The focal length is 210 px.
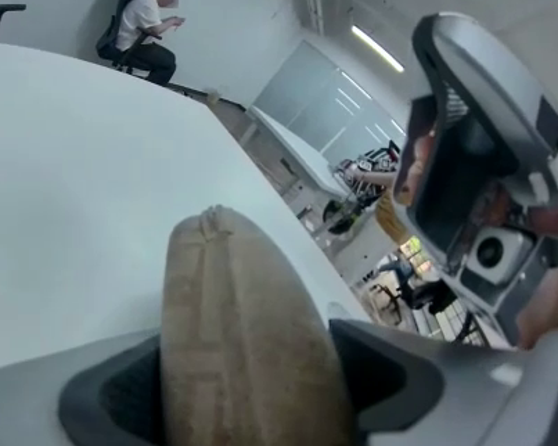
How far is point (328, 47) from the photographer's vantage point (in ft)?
12.140

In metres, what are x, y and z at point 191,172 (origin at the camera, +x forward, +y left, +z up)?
(0.219, 0.098, 0.058)

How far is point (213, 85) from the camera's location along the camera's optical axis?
2992 millimetres

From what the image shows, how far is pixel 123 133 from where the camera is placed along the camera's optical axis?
171 millimetres

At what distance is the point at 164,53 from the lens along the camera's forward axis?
129.1 cm

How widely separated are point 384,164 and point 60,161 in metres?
1.392

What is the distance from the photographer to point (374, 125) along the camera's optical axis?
13.437 feet

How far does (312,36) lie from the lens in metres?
3.666

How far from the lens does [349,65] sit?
12.360 ft

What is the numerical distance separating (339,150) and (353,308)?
4659 mm

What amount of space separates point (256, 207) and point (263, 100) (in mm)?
4958

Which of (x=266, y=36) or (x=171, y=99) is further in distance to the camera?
(x=266, y=36)

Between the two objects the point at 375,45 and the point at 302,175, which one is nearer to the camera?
the point at 302,175

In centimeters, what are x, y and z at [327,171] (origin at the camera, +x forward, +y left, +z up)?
(105.0, -25.0, 26.4)

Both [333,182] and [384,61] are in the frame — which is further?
[384,61]

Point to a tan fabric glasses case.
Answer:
(247, 398)

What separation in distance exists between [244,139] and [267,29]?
3353 millimetres

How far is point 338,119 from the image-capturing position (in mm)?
4219
